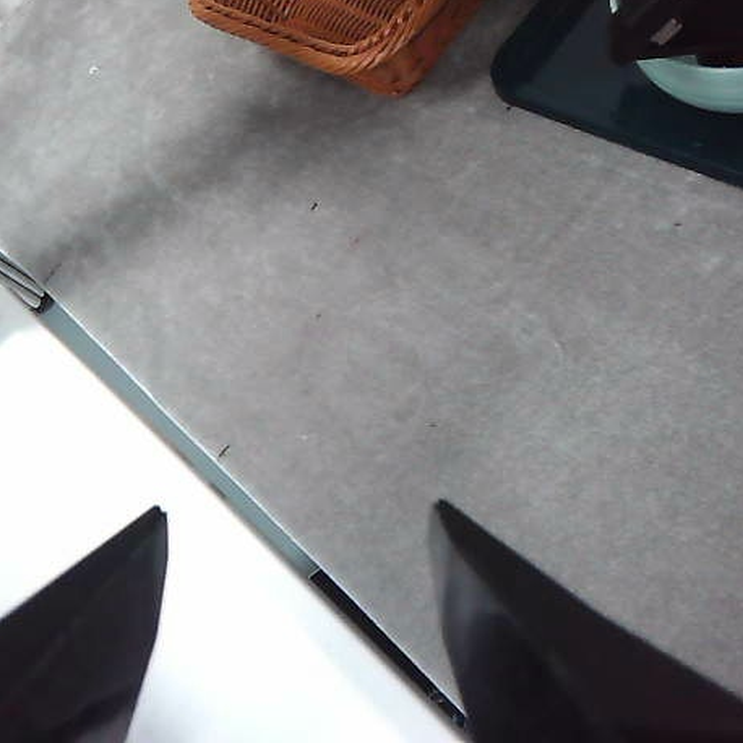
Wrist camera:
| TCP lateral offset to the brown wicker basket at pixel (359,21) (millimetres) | right 42 |
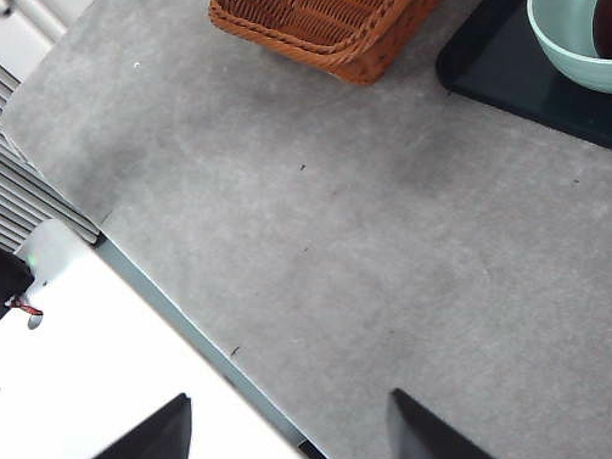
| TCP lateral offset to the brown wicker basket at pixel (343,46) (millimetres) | right 39 |
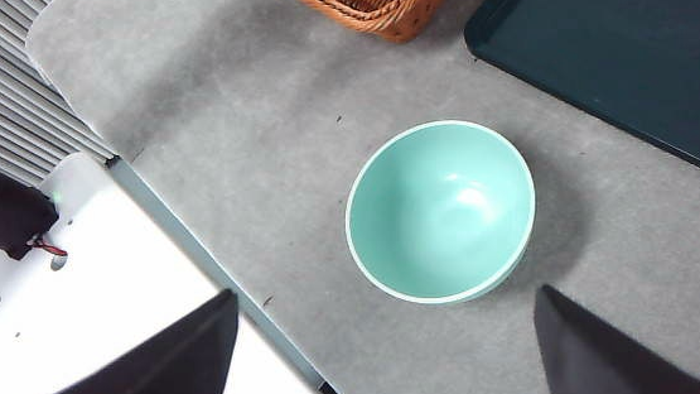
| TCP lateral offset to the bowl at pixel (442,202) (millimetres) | right 39 |
